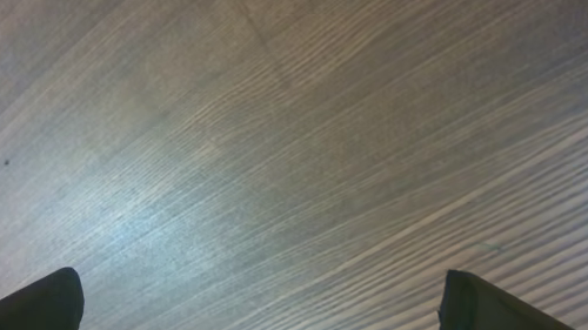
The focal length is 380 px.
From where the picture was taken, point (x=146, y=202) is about 313 millimetres away.
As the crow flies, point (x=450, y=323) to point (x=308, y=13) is 227 millimetres.
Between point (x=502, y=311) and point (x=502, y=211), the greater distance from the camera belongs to point (x=502, y=211).
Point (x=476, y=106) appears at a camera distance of 254 millimetres.
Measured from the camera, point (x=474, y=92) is 253 millimetres away.
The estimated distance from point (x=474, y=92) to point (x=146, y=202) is 260 millimetres.
